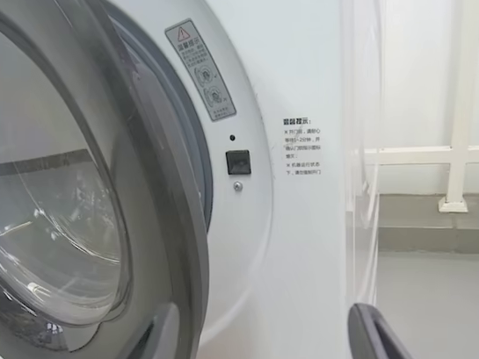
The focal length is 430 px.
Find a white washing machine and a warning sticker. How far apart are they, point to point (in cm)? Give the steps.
White washing machine: at (112, 94), depth: about 24.9 cm
Warning sticker: at (182, 34), depth: about 35.8 cm
Offset across the image: about 9.0 cm
Depth offset = 35.8 - 24.9 = 10.9 cm
Total distance = sqrt(offset across the image^2 + depth offset^2) = sqrt(9.0^2 + 10.9^2) = 14.1 cm
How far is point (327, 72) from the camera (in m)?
0.324
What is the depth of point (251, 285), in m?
0.437
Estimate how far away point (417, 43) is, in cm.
110.9
